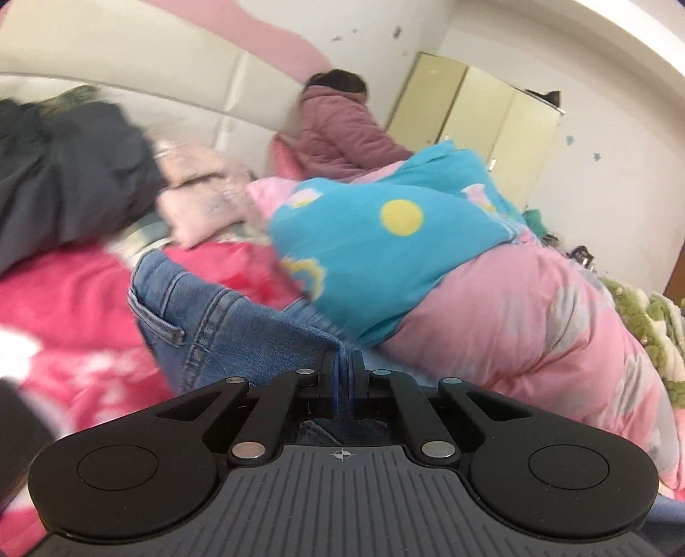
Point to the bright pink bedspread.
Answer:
(56, 300)

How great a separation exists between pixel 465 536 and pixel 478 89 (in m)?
2.22

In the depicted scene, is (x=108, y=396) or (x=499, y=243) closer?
(x=108, y=396)

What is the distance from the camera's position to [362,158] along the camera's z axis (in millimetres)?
790

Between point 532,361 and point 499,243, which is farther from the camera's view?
point 499,243

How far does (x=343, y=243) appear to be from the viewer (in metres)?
0.42

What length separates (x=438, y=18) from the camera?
1.73 metres

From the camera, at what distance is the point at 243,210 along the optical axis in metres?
0.58

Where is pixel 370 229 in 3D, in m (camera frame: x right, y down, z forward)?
(0.035, -0.068, 0.413)

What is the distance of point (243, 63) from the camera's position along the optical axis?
2.212 feet

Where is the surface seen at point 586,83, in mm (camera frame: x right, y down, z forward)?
(1956, -1602, 1647)

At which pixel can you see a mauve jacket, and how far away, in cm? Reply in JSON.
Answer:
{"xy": [343, 133], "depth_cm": 79.4}

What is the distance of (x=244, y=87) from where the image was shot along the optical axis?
722mm

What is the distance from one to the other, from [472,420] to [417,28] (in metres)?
2.31

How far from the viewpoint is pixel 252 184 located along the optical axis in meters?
0.68

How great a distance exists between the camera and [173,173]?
16.35 inches

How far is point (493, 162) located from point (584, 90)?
1.25m

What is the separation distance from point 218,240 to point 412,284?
12.92 inches

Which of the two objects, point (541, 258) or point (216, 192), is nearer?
point (541, 258)
